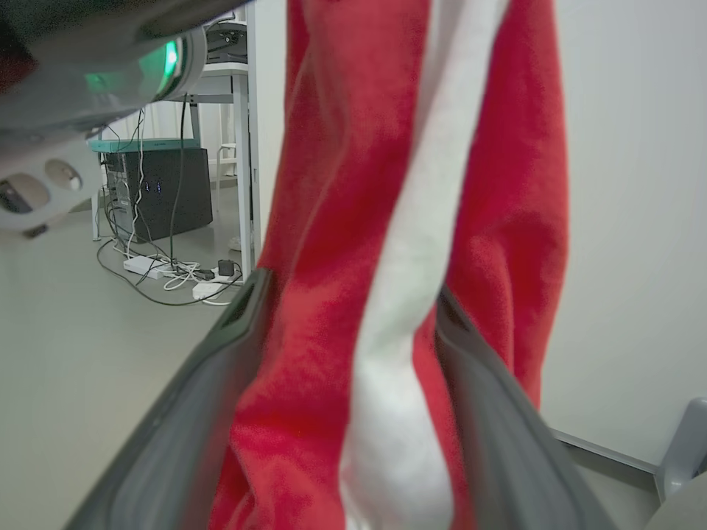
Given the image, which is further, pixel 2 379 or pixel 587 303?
pixel 2 379

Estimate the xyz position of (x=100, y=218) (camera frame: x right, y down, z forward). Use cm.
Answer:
(-137.9, -25.4, 191.9)

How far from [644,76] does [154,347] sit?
1.236 metres

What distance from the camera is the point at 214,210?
8.401 ft

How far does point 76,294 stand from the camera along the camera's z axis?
51.66 inches

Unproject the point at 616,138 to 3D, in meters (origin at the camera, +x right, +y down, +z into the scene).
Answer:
(0.394, -0.189, 0.533)

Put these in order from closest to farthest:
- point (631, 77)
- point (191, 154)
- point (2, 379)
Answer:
1. point (631, 77)
2. point (2, 379)
3. point (191, 154)

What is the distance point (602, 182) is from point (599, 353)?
29.7 cm

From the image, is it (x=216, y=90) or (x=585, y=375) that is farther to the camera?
(x=216, y=90)

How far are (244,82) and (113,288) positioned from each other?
37.71 inches

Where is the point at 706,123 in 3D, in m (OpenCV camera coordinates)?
(0.483, -0.194, 0.476)

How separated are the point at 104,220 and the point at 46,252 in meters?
0.325

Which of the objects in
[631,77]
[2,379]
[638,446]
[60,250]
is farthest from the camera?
[60,250]

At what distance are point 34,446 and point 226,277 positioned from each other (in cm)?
84.5

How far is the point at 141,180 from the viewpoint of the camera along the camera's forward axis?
1762mm

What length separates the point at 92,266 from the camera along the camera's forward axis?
156.6cm

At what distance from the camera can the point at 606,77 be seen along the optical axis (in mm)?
518

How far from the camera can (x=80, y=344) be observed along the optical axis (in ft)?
3.378

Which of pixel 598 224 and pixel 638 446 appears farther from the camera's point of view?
pixel 638 446

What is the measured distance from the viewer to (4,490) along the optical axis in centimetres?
60.8

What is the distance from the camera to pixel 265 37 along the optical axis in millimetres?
794

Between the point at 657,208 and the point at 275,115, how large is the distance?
2.468 feet

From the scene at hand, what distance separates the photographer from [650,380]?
23.74 inches
